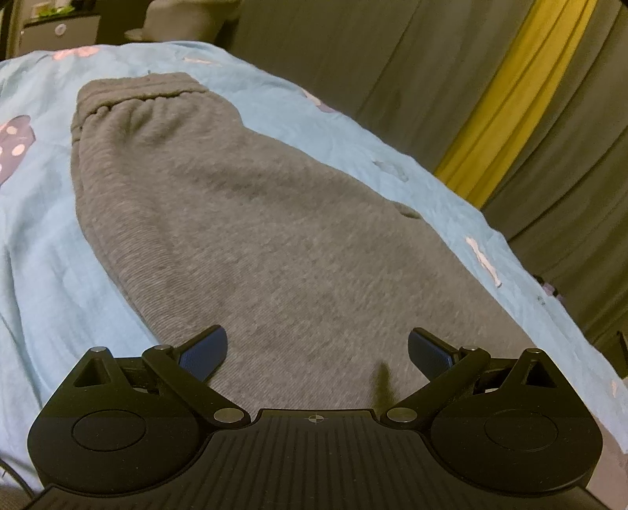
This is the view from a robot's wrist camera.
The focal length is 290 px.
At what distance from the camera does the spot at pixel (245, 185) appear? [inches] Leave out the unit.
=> 8.3
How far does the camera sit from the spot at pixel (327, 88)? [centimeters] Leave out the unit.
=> 115.1
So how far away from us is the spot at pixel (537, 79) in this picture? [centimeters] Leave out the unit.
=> 67.8
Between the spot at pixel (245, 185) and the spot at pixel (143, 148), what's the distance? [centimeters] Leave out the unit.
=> 9.4
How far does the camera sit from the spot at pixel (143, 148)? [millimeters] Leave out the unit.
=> 194
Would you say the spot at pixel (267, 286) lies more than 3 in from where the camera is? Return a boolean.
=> true
